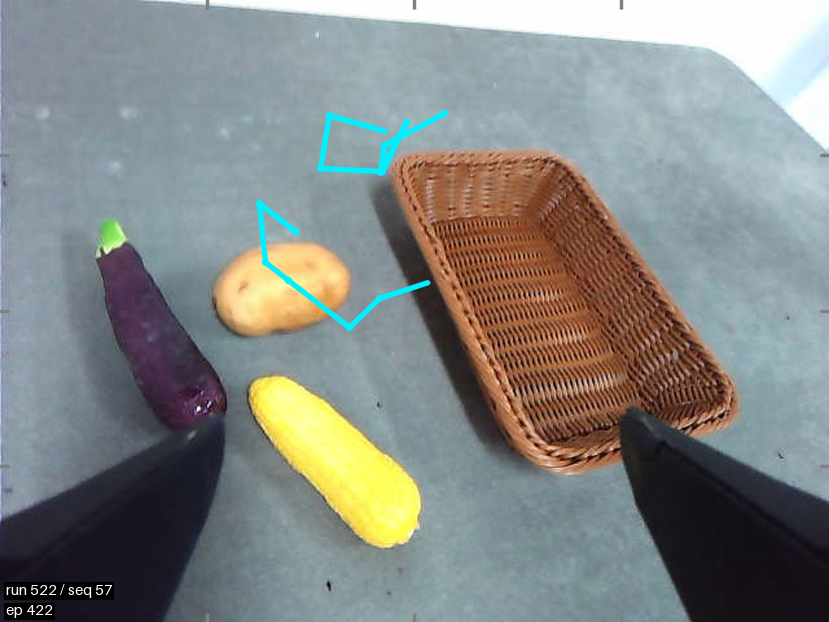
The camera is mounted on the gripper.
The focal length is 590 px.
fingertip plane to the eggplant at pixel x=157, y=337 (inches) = 9
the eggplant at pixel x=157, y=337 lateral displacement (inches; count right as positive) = -6
